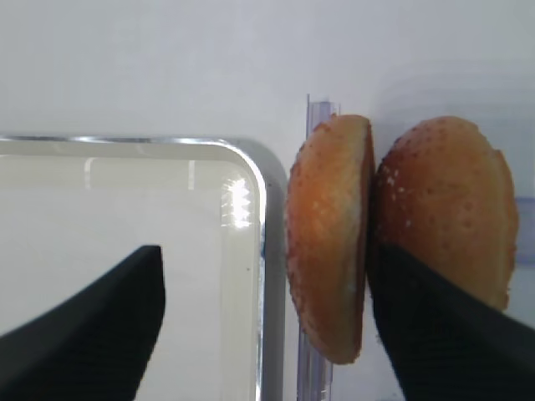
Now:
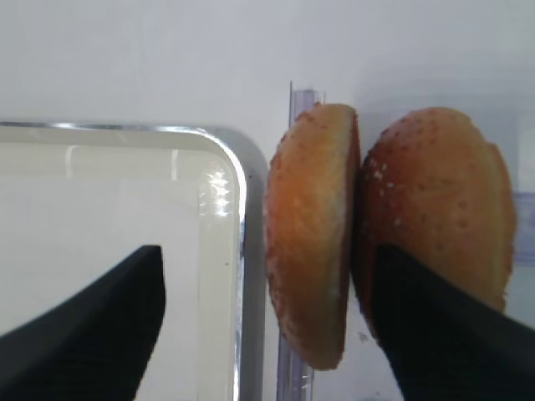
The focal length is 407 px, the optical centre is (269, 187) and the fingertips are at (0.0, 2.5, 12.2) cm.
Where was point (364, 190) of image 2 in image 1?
[378, 195]
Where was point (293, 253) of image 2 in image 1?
[312, 252]
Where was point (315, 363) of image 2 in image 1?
[333, 357]
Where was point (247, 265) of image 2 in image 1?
[268, 271]
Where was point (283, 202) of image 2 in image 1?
[303, 206]
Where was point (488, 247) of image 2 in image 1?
[491, 246]
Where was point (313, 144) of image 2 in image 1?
[330, 152]
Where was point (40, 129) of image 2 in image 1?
[60, 142]
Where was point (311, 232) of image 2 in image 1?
[329, 233]
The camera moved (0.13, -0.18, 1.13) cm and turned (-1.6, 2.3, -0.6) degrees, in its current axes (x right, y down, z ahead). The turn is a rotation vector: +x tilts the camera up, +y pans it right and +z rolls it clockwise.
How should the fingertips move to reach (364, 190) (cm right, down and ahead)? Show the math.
Match in image 1: (378, 195)
Lens distortion: small
Corrected for the turn = (378, 195) rotated by (1.6, -2.3, 0.6) degrees = (361, 185)
Shift in y = 185 - 190 = -5 px, too small to triangulate
Depth ≈ 14.1 cm
Right of the camera = (x - centre x) * depth / focal length = (364 - 269) * 14.1 / 407 = 3.3 cm
Down from the camera = (y - centre y) * depth / focal length = (190 - 187) * 14.1 / 407 = 0.1 cm
Offset = (right, down, depth) - fingertips = (3.3, 0.1, 14.1) - (0.0, 2.5, 12.2) = (3.3, -2.4, 1.9) cm
If I closed now, would that point be between the fingertips? no
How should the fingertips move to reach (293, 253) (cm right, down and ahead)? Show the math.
Match in image 1: (312, 252)
Lens distortion: small
Corrected for the turn = (312, 252) rotated by (1.6, -2.3, 0.6) degrees = (295, 241)
Shift in y = 241 - 253 = -12 px
Pixels from centre = 241 - 187 = 54 px
Depth = (focal length * move down - pixels from centre * move ahead) / shift = (407 * (-0.18) - 54 * 1.13) / (-12) = (-73.26 - 61.02) / (-12) = -134.28 / (-12) = 11.2 cm
Right of the camera = (x - centre x) * depth / focal length = (293 - 269) * 11.2 / 407 = 0.7 cm
Down from the camera = (y - centre y) * depth / focal length = (253 - 187) * 11.2 / 407 = 1.8 cm
Offset = (right, down, depth) - fingertips = (0.7, 1.8, 11.2) - (0.0, 2.5, 12.2) = (0.7, -0.7, -1.0) cm
If I closed now, would that point be between the fingertips? maybe
